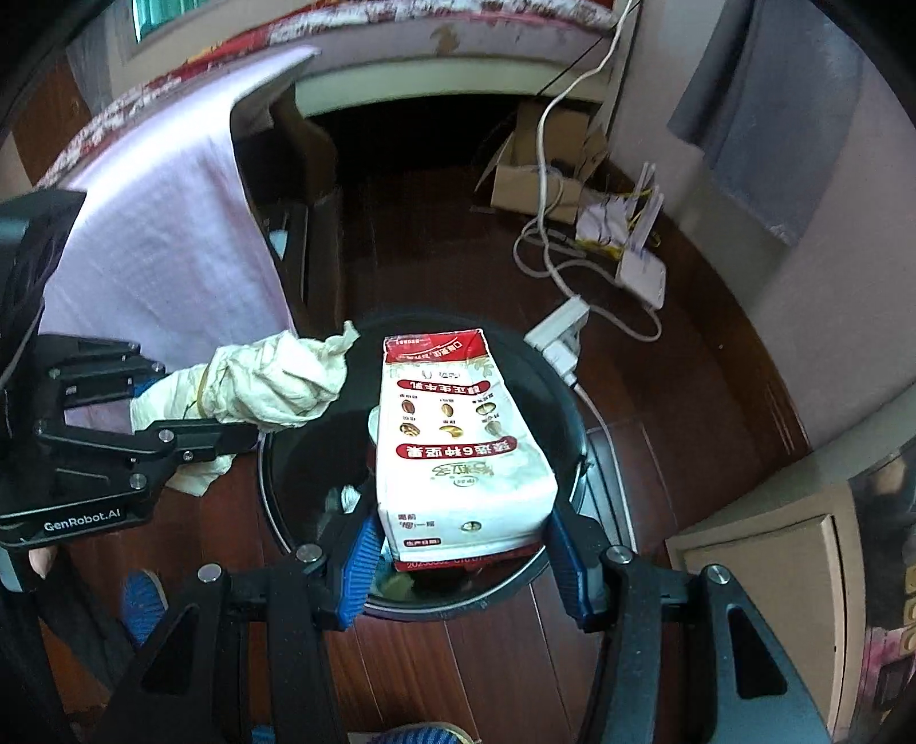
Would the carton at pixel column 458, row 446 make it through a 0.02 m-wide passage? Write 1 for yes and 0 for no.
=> 0
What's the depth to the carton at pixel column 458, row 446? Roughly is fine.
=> It's 11 cm away.
